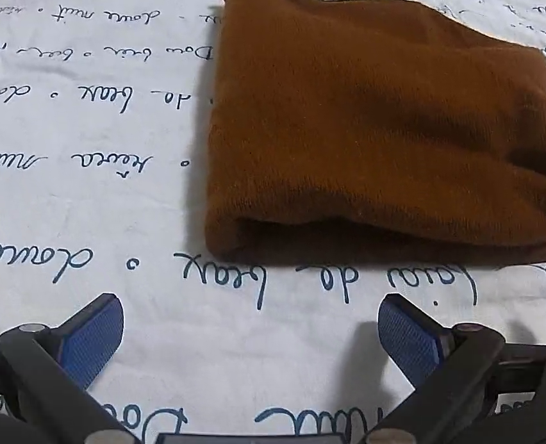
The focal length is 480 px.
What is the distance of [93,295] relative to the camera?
164 mm

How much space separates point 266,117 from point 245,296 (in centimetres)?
7.5

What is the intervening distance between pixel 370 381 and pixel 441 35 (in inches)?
9.47

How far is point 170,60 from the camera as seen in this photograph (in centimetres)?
30.2

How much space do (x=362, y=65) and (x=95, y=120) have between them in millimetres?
144

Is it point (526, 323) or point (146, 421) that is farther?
point (526, 323)

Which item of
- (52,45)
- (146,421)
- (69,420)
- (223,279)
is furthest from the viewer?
(52,45)

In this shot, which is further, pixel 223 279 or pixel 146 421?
pixel 223 279

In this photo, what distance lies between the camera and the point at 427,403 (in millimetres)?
72

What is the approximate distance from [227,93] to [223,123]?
0.02m

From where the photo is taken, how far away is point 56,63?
288 millimetres

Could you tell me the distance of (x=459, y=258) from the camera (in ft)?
0.60

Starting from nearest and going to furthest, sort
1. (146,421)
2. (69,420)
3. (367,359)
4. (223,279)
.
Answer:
(69,420)
(146,421)
(367,359)
(223,279)

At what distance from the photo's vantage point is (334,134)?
7.67 inches

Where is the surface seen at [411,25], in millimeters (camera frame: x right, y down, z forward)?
(94, -130, 296)

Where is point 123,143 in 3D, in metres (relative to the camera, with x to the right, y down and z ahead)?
(-0.075, -0.039, 0.234)

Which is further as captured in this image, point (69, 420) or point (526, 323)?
point (526, 323)

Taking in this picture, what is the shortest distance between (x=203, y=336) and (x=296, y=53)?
0.14 m

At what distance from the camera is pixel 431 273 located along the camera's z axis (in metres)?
0.18

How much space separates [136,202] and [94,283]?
1.84 inches

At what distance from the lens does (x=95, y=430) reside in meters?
0.06

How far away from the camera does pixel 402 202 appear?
0.17m

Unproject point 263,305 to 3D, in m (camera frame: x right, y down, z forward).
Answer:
(-0.003, 0.029, 0.167)
